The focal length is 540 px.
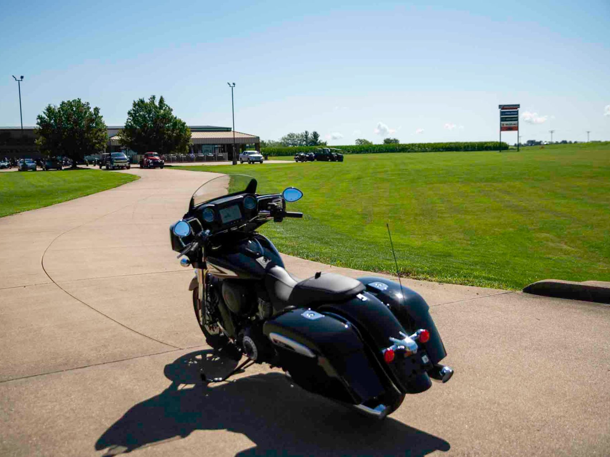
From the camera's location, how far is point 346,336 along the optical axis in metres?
3.18

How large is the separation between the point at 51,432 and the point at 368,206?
16.1m

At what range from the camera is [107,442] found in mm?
3487

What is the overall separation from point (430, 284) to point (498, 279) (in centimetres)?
144

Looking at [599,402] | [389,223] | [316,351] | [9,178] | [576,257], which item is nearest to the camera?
[316,351]

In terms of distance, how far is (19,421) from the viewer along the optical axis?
3.75m

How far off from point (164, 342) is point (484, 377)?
299 cm

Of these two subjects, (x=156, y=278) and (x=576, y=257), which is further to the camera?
(x=576, y=257)

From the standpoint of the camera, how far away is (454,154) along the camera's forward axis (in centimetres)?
6270

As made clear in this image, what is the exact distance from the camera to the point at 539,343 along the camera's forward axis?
512 cm

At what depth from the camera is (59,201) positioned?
66.6 ft

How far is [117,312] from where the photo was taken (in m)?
6.20

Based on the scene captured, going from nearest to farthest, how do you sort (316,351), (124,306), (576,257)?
(316,351)
(124,306)
(576,257)

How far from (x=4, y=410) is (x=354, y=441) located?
8.42ft

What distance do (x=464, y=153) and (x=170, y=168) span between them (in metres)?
36.0

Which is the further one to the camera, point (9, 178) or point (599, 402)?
point (9, 178)

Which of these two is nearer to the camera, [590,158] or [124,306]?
[124,306]

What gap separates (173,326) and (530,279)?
5590mm

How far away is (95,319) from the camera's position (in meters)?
5.98

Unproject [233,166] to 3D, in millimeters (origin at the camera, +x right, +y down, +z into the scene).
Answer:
(-6809, -5904, 51294)

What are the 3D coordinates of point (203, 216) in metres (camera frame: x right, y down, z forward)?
(-0.82, -0.10, 4.36)

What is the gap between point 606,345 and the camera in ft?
16.6

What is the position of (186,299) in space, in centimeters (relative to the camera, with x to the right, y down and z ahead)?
(-148, 89, 671)
